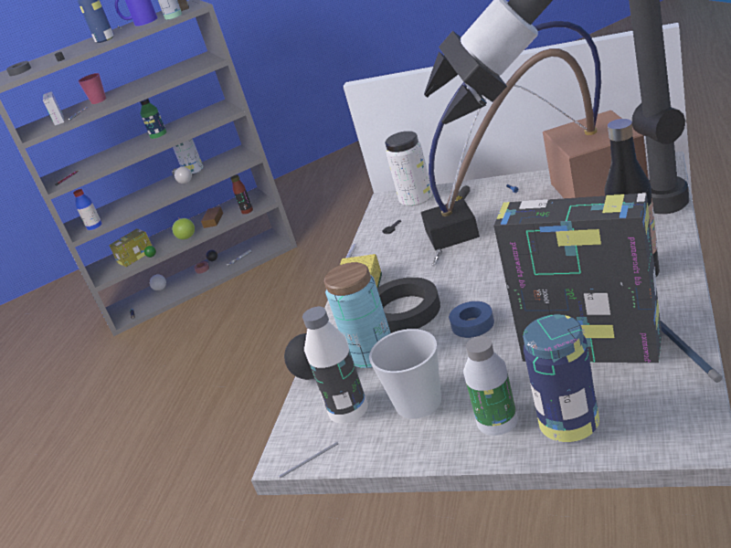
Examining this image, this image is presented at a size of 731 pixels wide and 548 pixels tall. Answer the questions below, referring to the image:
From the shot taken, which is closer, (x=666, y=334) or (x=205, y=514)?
(x=666, y=334)

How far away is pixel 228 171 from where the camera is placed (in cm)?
290.8

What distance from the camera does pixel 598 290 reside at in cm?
103.5

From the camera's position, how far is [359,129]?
1.645 metres

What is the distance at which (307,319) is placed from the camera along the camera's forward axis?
1063 mm

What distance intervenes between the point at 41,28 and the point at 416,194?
207.4 cm

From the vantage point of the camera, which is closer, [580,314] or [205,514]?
[580,314]

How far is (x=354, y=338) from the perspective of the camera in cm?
117.9

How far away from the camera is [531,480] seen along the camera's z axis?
38.58 inches

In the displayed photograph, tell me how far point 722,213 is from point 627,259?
1.776 metres

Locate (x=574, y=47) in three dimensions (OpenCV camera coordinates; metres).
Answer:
(0.353, -0.382, 1.474)

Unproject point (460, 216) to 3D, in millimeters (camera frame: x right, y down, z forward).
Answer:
(155, -93, 1419)

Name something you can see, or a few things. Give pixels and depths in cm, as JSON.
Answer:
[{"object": "box", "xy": [584, 271], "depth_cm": 102.6}]

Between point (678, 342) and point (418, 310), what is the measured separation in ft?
1.184

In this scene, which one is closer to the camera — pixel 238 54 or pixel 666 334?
pixel 666 334

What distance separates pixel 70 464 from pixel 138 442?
194 millimetres

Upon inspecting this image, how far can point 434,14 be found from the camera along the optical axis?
3759 mm

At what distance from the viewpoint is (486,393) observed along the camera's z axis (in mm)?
1001
